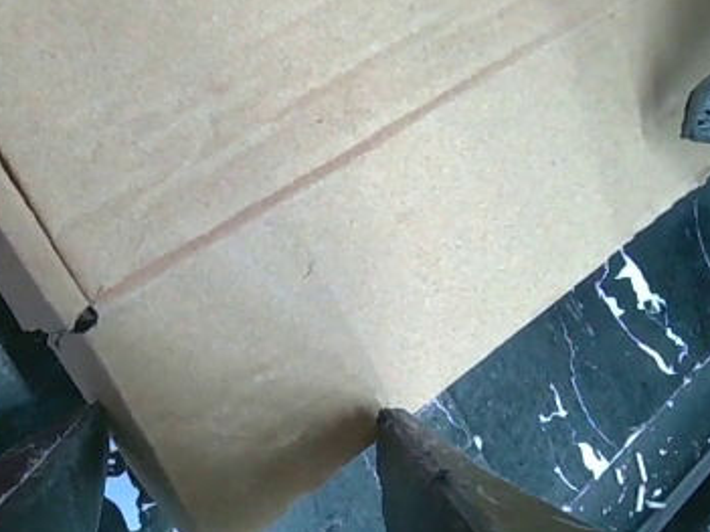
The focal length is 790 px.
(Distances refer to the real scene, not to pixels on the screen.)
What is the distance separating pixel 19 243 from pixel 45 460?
0.033 metres

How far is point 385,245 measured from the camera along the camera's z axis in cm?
15.0

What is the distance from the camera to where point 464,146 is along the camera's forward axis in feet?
0.526

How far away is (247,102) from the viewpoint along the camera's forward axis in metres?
0.135

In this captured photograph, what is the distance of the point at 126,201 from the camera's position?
0.123 m

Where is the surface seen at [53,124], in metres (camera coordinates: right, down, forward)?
(-0.046, -0.022, 0.116)

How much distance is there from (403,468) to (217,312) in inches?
1.56

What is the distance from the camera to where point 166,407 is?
127 mm

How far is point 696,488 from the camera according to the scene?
0.284 metres

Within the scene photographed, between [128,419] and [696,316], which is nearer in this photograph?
[128,419]

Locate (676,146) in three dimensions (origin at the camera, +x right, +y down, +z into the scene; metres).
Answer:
(0.075, -0.028, 0.199)

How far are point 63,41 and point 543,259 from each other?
10.6 centimetres

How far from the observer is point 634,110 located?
0.189 meters

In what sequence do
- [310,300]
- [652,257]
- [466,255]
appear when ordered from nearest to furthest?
[310,300], [466,255], [652,257]

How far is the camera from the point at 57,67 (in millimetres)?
117

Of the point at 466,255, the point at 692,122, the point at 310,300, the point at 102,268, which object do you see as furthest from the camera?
the point at 692,122

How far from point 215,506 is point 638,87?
13.2cm

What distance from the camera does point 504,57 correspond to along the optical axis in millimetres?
166

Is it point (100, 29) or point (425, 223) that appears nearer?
point (100, 29)

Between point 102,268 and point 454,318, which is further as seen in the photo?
point 454,318

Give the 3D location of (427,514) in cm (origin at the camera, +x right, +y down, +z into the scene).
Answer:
(1.0, 3.4, 10.9)

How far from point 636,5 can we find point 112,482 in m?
0.157

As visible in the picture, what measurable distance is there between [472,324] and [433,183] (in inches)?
1.16
